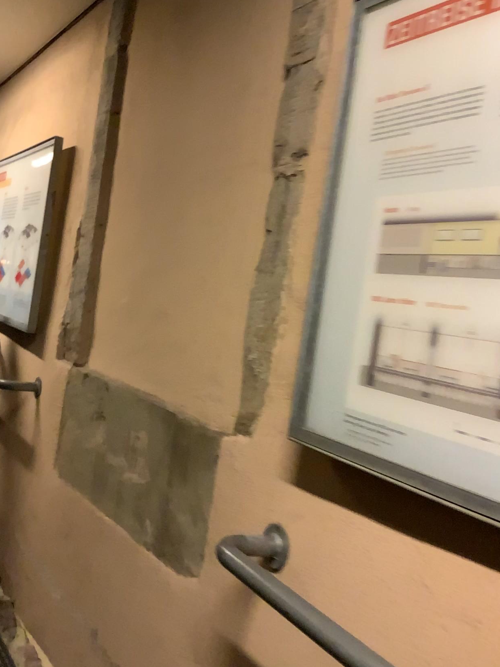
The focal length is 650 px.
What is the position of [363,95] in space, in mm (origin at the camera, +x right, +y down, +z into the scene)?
(219, -459, 1231)

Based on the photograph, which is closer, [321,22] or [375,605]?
[375,605]

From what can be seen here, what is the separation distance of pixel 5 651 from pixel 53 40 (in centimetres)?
283

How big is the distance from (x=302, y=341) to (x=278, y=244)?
0.31 m

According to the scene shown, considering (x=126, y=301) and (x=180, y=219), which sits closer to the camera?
(x=180, y=219)

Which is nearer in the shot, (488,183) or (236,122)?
(488,183)

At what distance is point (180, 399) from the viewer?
194 centimetres

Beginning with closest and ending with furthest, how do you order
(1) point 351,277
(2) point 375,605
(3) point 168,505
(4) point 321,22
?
(2) point 375,605
(1) point 351,277
(4) point 321,22
(3) point 168,505

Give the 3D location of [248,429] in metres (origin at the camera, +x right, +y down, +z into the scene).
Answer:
(0.00, 0.23, 1.55)

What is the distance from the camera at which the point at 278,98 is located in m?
1.65

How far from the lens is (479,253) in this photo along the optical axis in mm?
992

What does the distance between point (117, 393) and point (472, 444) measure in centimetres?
146

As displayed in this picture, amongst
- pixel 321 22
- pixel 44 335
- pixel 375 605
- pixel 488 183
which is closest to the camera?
pixel 488 183

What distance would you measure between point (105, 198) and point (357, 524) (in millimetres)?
1883

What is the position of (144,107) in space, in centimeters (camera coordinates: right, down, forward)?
(-40, -86, 241)

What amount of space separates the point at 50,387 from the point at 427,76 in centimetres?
207

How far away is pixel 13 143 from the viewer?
386cm

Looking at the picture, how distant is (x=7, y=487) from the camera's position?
9.85 feet

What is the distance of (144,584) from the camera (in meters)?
1.87

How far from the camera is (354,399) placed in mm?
1180

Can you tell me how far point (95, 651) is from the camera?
208 centimetres

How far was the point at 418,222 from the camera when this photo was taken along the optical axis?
3.61 ft

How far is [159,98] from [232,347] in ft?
3.65
